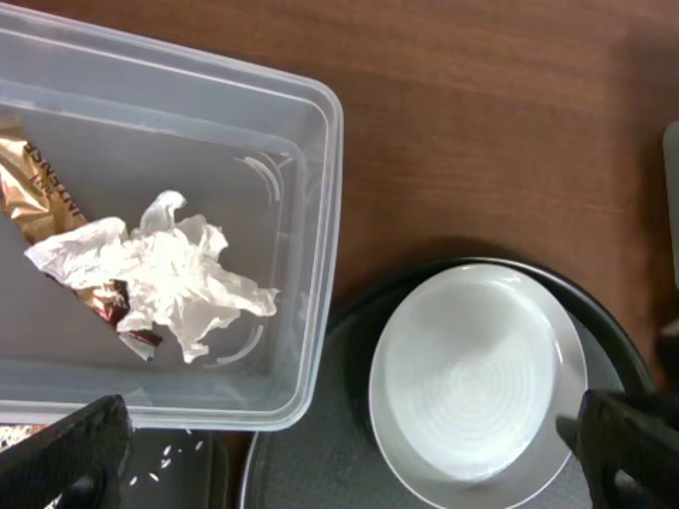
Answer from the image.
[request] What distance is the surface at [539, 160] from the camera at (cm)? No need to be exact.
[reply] 41 cm.
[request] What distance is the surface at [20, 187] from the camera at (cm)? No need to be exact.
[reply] 28 cm.
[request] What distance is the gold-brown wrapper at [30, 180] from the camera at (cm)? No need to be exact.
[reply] 29 cm.
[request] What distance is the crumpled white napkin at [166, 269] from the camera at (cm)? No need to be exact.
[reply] 28 cm.
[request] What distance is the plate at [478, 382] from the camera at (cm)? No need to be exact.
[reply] 36 cm.
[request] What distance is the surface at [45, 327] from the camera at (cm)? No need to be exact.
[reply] 30 cm.
